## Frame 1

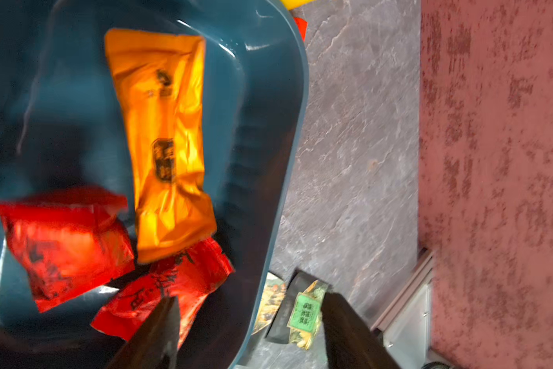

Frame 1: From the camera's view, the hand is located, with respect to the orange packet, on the right.
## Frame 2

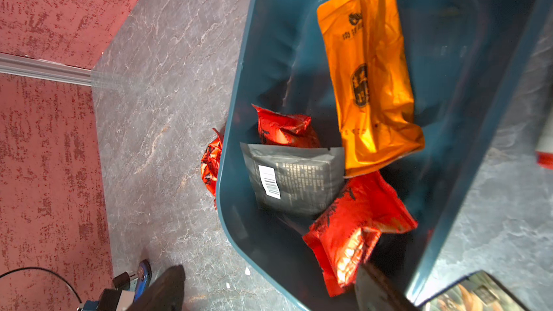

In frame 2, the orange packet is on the right.
